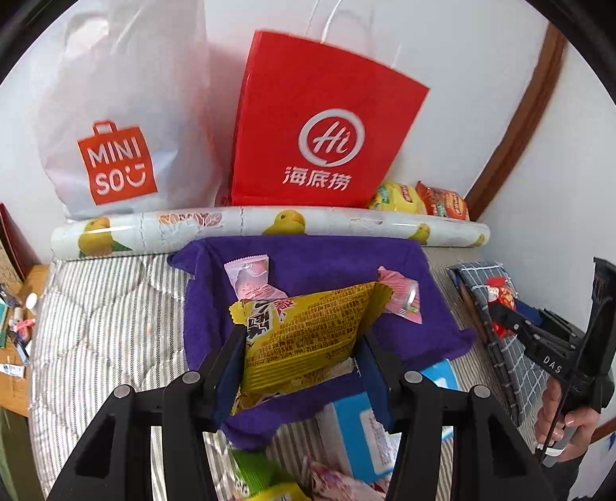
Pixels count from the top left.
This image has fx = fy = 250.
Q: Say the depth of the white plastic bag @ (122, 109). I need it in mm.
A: 151
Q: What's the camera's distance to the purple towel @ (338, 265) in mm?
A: 351
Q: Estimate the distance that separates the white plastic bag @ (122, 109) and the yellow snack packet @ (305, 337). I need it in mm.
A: 248
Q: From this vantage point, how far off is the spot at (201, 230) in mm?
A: 267
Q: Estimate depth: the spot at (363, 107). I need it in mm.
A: 257
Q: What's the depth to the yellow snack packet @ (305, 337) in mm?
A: 95
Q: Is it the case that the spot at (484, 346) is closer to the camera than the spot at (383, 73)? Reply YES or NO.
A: NO
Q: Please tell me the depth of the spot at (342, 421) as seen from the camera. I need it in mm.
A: 164
